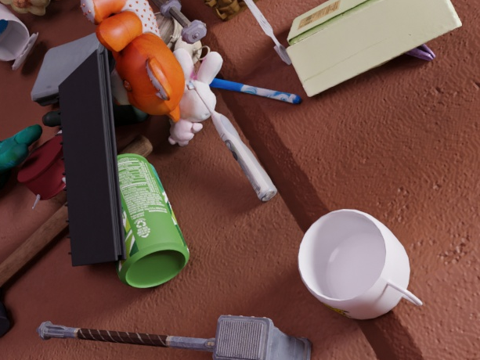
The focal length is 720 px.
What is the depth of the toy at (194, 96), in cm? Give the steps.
Endpoints: (185, 48), (179, 146)
Actual size ≈ 12.6 cm
Size in pixels = √((185 - 179)² + (146 - 48)²) = 98 px
Depth = focal length · actual size / size in pixels = 720 · 12.6 / 98 = 92.6 cm
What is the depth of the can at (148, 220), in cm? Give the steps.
Endpoints: (141, 155), (141, 288)
Actual size ≈ 15.7 cm
Size in pixels = 288 - 155 = 133 px
Depth = focal length · actual size / size in pixels = 720 · 15.7 / 133 = 85.0 cm
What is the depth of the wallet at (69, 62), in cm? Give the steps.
Endpoints: (93, 33), (34, 101)
Actual size ≈ 13.4 cm
Size in pixels = √((93 - 34)² + (101 - 33)²) = 90 px
Depth = focal length · actual size / size in pixels = 720 · 13.4 / 90 = 107.2 cm
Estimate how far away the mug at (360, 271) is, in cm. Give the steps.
Endpoints: (298, 265), (410, 265)
Actual size ≈ 10.6 cm
Size in pixels = 410 - 298 = 112 px
Depth = focal length · actual size / size in pixels = 720 · 10.6 / 112 = 68.1 cm
